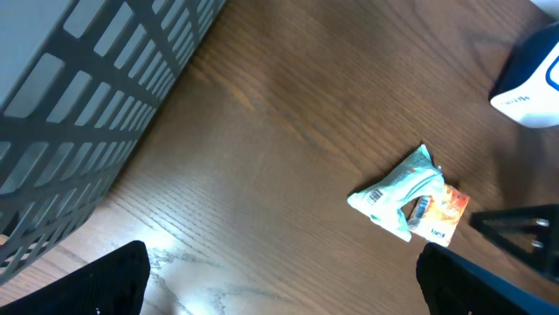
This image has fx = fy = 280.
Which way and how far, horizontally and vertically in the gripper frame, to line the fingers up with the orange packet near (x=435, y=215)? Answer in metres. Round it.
0.19 right / 0.15 down
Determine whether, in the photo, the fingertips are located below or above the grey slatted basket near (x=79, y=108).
Below.
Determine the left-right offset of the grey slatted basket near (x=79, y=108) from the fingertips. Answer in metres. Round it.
0.10 left
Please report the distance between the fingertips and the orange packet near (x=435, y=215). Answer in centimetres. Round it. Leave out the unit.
33
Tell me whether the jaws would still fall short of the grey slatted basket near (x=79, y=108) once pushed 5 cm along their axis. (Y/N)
Y.
